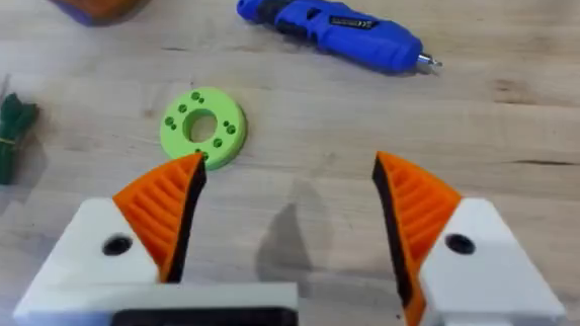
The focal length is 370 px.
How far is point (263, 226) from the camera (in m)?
0.305
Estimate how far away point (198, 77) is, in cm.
34.7
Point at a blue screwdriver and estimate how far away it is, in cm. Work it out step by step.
Location: (349, 33)
Edges: (333, 51), (349, 8)
Apparent size = √((349 - 333)² + (51 - 8)²) = 46 px
Actual size ≈ 3.7 cm
Depth = focal length · actual size / apparent size = 370 · 3.7 / 46 = 29.8 cm
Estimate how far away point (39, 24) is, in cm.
38.9
